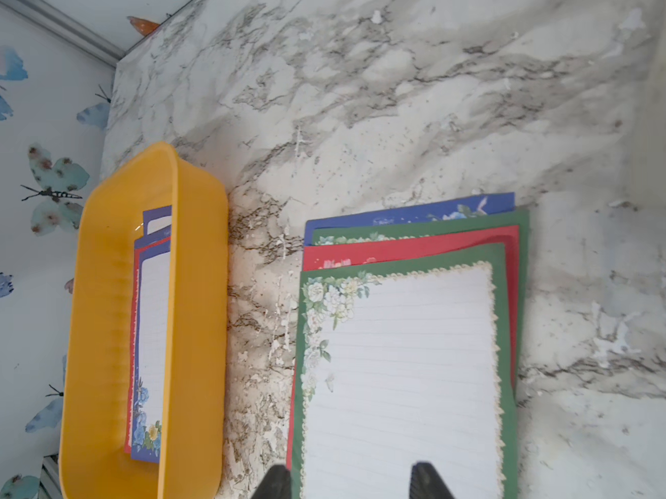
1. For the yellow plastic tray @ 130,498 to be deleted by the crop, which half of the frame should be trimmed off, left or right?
left
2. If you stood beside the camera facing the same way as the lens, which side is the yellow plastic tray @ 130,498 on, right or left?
left
